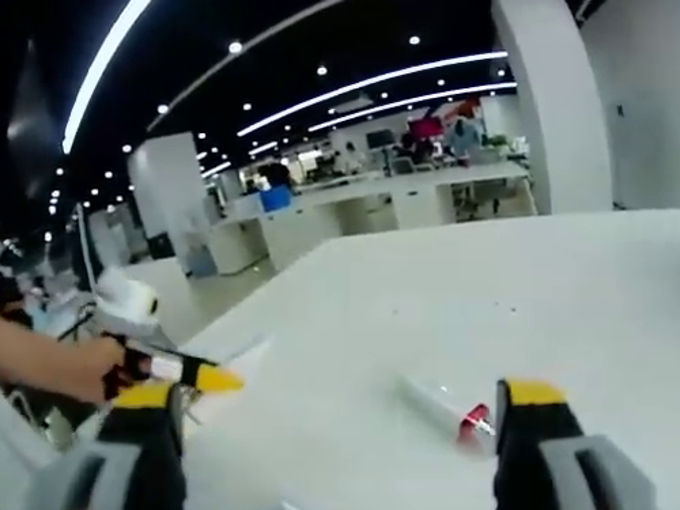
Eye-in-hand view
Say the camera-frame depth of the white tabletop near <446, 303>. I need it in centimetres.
50.6 centimetres.
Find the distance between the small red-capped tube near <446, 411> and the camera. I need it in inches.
9.8 inches.
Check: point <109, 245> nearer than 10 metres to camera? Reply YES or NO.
YES.
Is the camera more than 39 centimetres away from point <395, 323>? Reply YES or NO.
YES.
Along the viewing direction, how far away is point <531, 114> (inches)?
75.5 inches.
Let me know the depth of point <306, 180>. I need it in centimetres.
550.9 centimetres.
